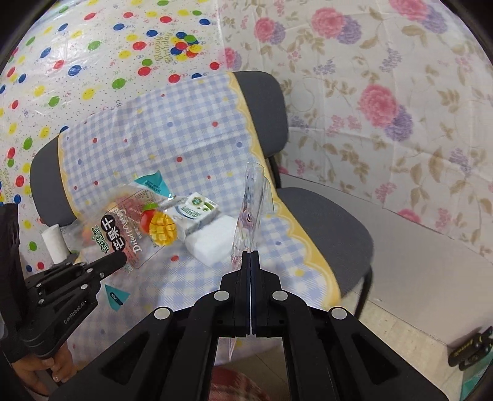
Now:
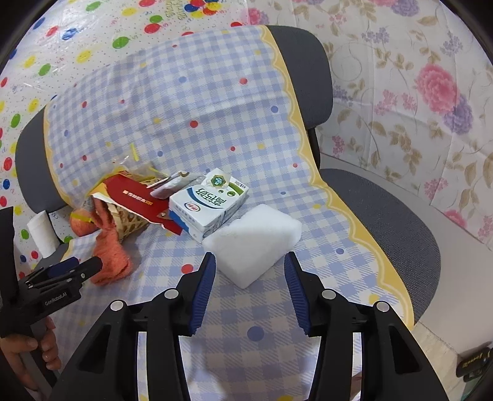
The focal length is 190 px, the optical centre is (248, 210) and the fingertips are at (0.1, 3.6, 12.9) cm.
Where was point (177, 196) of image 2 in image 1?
[168, 212]
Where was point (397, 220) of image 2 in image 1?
[331, 220]
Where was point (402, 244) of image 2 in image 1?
[333, 237]
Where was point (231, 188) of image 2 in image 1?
[205, 205]
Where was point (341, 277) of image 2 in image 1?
[276, 259]
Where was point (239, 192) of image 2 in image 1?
[211, 208]
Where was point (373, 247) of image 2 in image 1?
[305, 240]
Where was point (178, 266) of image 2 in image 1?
[169, 260]
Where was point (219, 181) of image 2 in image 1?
[197, 201]
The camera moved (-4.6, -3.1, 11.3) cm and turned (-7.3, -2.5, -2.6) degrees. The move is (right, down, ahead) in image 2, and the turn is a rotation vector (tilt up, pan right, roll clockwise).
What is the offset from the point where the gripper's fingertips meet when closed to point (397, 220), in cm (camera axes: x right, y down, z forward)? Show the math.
Match in image 1: (331, 220)
Lens distortion: too large to triangulate
Depth by eye ≈ 21.6 cm
Right of the camera ≈ 21.8 cm
Down from the camera ≈ 1.5 cm
Offset = (right, down, depth) − fingertips = (21.8, 1.5, 21.6) − (0.1, 3.6, 12.9) = (21.7, -2.1, 8.7) cm
Would the fingertips close on that exact spot? no
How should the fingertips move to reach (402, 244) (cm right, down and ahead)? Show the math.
Match in image 1: (333, 237)
Lens distortion: too large to triangulate
Depth by eye ≈ 18.5 cm
Right of the camera ≈ 20.1 cm
Down from the camera ≈ 4.4 cm
Offset = (right, down, depth) − fingertips = (20.1, 4.4, 18.5) − (0.1, 3.6, 12.9) = (20.0, 0.8, 5.6) cm
Would the fingertips close on that exact spot? no
